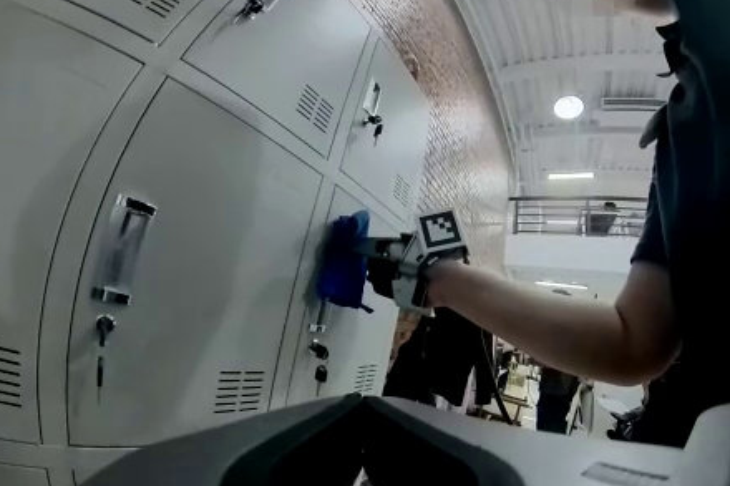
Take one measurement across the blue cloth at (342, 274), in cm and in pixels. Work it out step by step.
Real size ≈ 14.7 cm
Edge pixels: (342, 216), (343, 306)
Size in pixels = √((343 - 342)² + (306 - 216)²) = 90 px
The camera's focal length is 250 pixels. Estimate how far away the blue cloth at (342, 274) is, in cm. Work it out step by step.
Depth = focal length · real size / size in pixels = 250 · 14.7 / 90 = 40.8 cm
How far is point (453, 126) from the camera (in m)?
2.228
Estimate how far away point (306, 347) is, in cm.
39.3
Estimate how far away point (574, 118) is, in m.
3.239
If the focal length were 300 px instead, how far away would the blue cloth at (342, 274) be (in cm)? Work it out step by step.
Depth = focal length · real size / size in pixels = 300 · 14.7 / 90 = 49.0 cm
